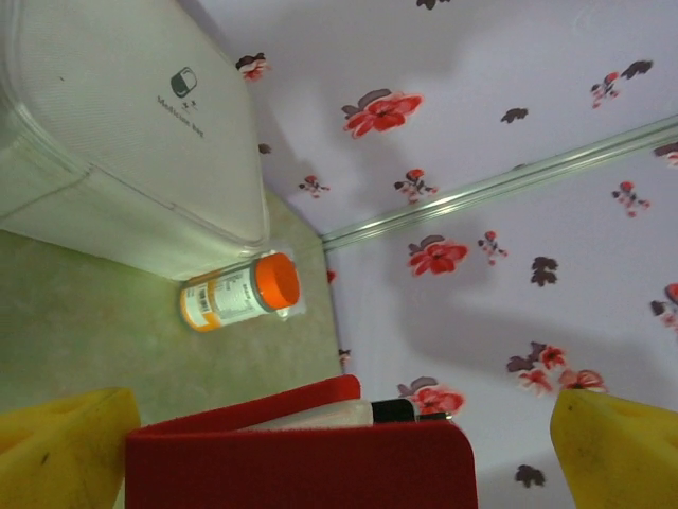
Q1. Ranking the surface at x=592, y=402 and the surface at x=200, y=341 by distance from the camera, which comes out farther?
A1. Ranking the surface at x=592, y=402 and the surface at x=200, y=341 by depth, the farther comes out as the surface at x=200, y=341.

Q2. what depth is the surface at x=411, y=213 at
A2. The surface at x=411, y=213 sits 86.1 cm from the camera.

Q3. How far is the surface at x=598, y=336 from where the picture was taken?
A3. Relative to the camera, the surface at x=598, y=336 sits at a depth of 67.9 cm.

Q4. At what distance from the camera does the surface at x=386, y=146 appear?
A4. In this image, the depth of the surface at x=386, y=146 is roughly 69.1 cm.

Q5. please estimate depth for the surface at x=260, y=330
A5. The surface at x=260, y=330 lies at roughly 53.4 cm from the camera.

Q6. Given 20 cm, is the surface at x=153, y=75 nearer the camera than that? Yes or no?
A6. No.

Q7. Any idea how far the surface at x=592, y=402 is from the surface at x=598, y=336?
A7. From the surface at x=592, y=402 to the surface at x=598, y=336 it is 71.5 cm.

